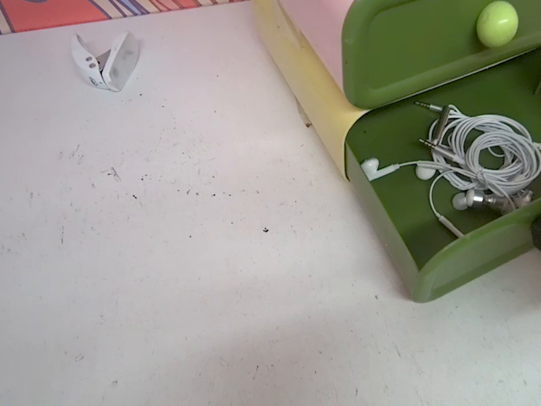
* **sensor-to-pixel x=448, y=402 distance (cm):** 21
* **pixel x=168, y=40 observed depth (cm):** 45
* **pixel x=263, y=194 z-depth (cm):** 32
* **distance pixel x=408, y=17 to pixel x=118, y=191 (cm):** 25
* **range pixel x=263, y=194 to pixel x=59, y=184 (cm):** 16
* **pixel x=408, y=17 depth (cm):** 20
